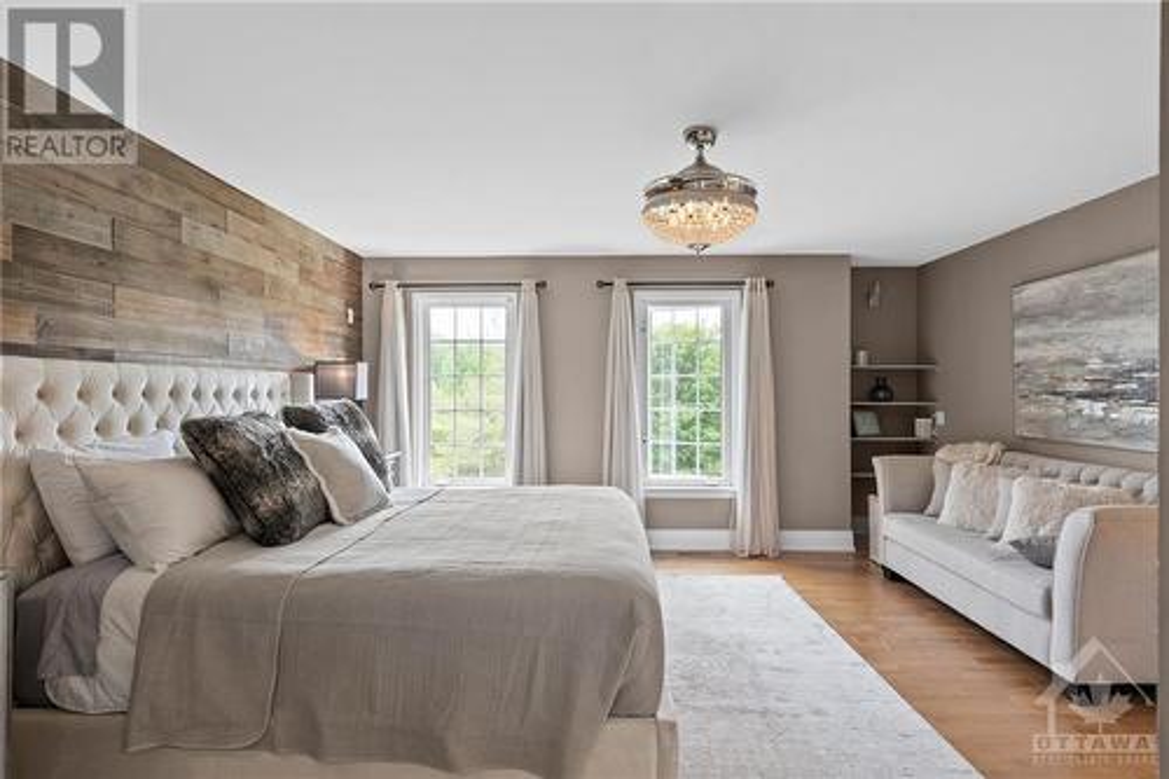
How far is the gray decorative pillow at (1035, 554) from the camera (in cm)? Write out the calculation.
Edges: (1009, 543), (1056, 543)
Real span ≈ 22.2 cm
Apparent span = 1056 - 1009 = 47 px
Focal length ≈ 680 px
Distance from the camera = focal length × real span / apparent span = 680 × 22.2 / 47 = 321.2 cm
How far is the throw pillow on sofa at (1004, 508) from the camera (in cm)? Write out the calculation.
Edges: (1011, 468), (992, 539)
Real span ≈ 41.1 cm
Apparent span = √((1011 - 992)² + (539 - 468)²) = 73 px
Distance from the camera = focal length × real span / apparent span = 680 × 41.1 / 73 = 382.8 cm
